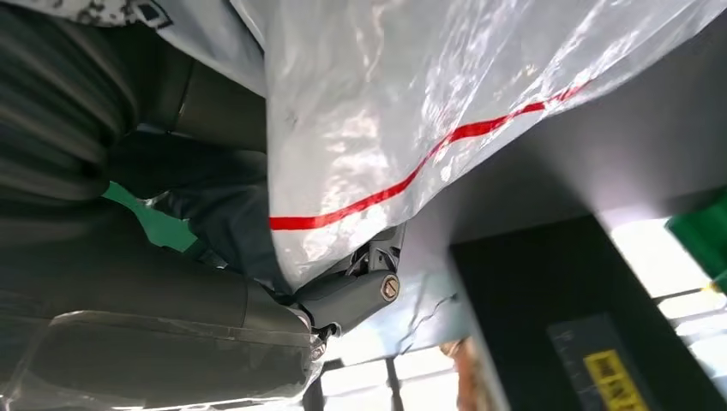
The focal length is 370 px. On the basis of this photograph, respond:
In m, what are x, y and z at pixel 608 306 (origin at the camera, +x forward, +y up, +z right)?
(0.303, -0.079, 0.204)

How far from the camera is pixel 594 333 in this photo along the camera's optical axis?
0.949ft

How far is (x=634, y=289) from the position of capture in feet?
1.02

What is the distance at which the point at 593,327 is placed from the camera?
11.49 inches

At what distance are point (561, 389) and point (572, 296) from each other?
7.9 cm

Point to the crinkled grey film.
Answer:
[411, 111]

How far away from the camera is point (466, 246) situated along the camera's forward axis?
35.1cm

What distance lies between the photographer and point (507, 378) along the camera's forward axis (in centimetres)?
27.3

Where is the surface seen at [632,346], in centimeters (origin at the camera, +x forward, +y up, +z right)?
(28.2, -10.5, 20.9)

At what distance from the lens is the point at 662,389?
264 millimetres

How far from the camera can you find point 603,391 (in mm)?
264

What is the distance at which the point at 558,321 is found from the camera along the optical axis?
29.6 centimetres
